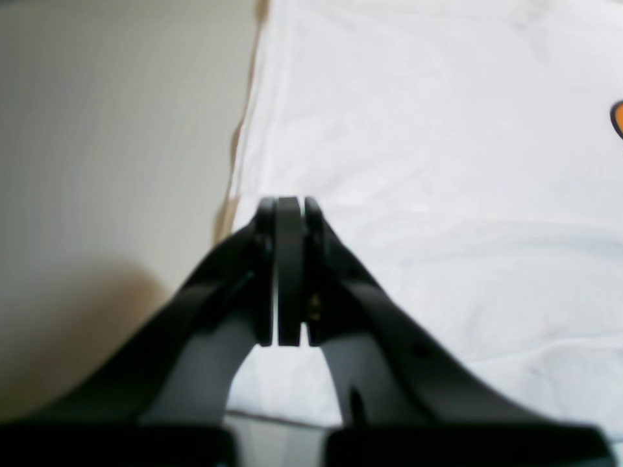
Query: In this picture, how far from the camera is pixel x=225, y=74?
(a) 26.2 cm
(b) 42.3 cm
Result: a
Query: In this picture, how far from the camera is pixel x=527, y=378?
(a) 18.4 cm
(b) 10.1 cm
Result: a
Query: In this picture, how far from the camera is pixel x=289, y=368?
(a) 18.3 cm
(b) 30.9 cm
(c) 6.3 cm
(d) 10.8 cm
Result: a
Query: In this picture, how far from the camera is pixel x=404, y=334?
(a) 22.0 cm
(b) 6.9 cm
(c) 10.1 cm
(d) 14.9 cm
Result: b
